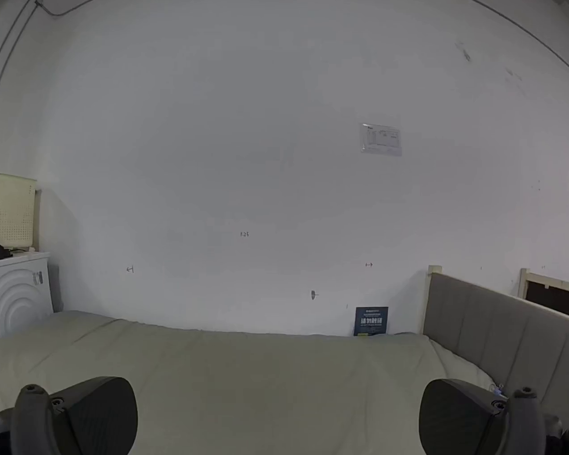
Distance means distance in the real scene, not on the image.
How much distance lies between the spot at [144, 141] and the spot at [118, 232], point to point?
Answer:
The distance is about 52cm.
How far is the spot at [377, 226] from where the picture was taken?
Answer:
It's about 120cm away.
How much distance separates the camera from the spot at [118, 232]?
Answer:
It's about 120cm away.
